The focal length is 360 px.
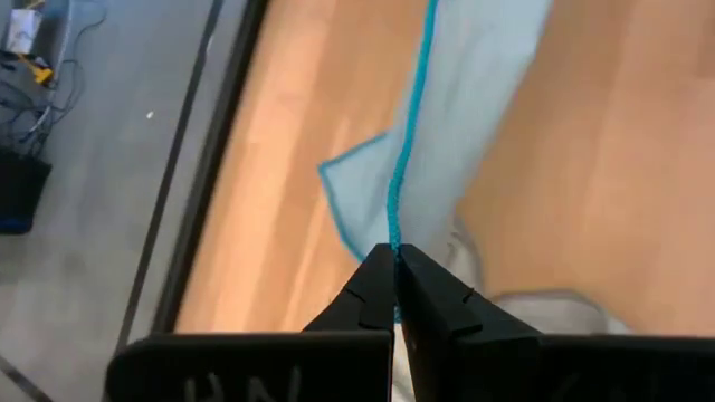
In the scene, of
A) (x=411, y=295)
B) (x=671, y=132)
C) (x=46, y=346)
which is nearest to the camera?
(x=411, y=295)

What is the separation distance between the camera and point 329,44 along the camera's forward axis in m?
0.407

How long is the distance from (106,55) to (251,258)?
2.748 metres

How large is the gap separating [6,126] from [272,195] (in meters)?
3.372

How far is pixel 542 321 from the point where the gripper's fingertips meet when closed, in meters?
0.212

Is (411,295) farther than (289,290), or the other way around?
(289,290)

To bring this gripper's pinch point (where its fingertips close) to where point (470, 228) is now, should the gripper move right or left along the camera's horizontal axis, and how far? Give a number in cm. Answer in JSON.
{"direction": "right", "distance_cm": 8.4}

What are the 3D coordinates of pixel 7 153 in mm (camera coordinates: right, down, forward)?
(-2285, -332, 2316)

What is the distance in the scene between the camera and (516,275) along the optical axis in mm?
288

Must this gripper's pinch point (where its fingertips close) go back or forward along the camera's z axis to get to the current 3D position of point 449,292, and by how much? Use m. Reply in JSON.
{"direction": "back", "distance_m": 0.036}

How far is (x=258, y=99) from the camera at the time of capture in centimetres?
43.7

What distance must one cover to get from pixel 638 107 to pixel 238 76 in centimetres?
41.3

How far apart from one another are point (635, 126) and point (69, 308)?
2780 millimetres

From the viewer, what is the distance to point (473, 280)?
0.294 meters

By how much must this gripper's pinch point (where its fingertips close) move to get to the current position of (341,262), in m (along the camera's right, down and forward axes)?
(-0.029, 0.038, 0.244)

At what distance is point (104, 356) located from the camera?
195.4cm

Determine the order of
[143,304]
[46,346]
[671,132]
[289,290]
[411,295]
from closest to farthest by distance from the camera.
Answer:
1. [411,295]
2. [671,132]
3. [289,290]
4. [143,304]
5. [46,346]

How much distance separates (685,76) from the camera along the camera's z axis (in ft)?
0.864

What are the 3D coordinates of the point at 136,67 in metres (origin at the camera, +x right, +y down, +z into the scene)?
(-1.391, -0.854, 2.225)

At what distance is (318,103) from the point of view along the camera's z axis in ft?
1.309

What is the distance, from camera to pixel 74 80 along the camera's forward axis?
2.515 m

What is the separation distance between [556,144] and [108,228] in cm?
243.7

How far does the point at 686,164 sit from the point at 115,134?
2.645m

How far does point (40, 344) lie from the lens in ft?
7.221

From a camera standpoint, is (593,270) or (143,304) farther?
(143,304)

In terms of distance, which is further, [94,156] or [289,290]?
[94,156]

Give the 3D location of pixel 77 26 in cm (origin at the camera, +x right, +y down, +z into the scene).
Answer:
(-206.3, -130.3, 260.7)
